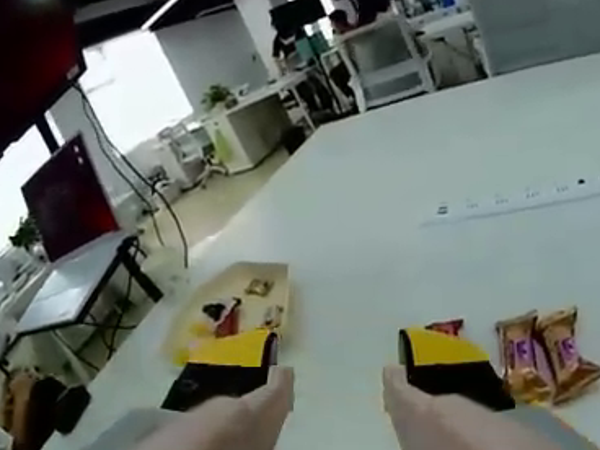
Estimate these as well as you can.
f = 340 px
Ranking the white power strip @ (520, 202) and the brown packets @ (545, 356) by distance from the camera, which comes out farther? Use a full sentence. Between the white power strip @ (520, 202) and the brown packets @ (545, 356), the greater distance from the camera belongs to the white power strip.
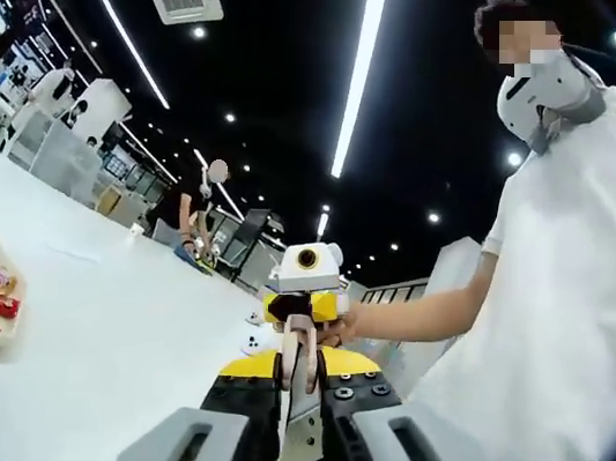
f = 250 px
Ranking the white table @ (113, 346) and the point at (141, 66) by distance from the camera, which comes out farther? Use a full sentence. Between the white table @ (113, 346) and the point at (141, 66), the greater distance from the camera belongs to the point at (141, 66).
